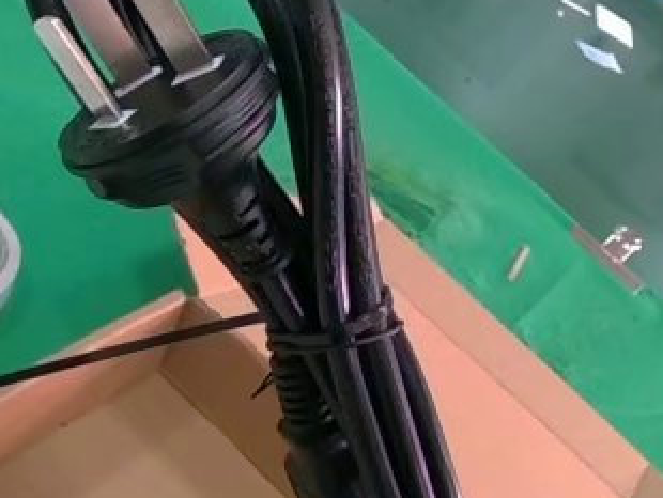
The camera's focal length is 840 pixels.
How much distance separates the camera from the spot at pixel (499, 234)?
0.639 meters
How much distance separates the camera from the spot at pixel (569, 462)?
0.480 meters
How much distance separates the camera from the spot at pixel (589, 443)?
0.508 meters
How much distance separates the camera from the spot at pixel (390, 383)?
0.128 meters
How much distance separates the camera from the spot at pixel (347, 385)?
0.127 meters
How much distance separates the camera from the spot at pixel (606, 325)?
0.617 meters
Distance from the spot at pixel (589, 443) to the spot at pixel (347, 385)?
0.425 meters
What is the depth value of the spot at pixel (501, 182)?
0.691 meters
